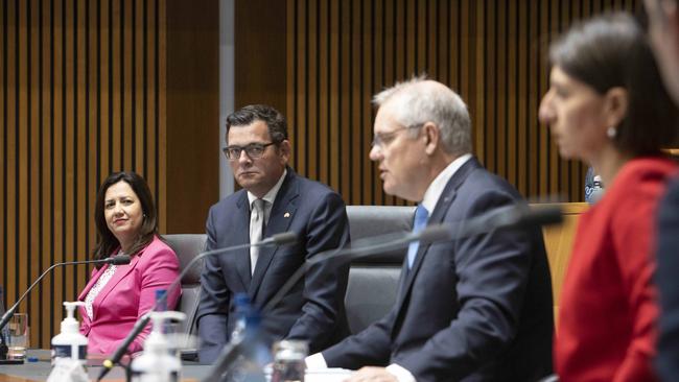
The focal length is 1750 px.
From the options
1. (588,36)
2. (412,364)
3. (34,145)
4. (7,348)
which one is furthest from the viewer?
(34,145)

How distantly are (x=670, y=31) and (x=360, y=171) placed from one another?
33.1 ft

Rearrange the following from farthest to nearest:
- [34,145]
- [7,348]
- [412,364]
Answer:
[34,145] > [7,348] > [412,364]

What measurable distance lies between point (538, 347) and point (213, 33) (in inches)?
290

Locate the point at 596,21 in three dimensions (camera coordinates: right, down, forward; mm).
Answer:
(426, -281, 2896)

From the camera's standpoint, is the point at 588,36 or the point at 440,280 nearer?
the point at 588,36

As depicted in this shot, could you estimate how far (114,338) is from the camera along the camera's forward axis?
7.43 m

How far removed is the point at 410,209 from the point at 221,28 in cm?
491

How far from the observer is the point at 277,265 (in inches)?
255

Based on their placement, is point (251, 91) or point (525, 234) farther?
point (251, 91)

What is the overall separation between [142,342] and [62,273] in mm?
4476

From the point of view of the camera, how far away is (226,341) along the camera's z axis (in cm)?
654

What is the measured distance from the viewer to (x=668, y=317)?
68.0 inches

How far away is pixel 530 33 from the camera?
39.6 feet

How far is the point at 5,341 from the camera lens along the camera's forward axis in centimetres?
641

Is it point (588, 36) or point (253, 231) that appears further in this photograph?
point (253, 231)

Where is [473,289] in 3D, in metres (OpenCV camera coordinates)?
(0.32, 0.24, 4.18)

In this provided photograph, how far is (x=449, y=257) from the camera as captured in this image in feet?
14.5

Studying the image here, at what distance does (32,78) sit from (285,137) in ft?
15.3

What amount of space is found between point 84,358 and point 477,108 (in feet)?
25.3

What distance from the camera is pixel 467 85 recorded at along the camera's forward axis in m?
11.9

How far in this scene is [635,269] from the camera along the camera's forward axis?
246 centimetres

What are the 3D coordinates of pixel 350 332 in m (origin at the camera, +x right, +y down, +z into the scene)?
(0.04, 0.55, 6.84)
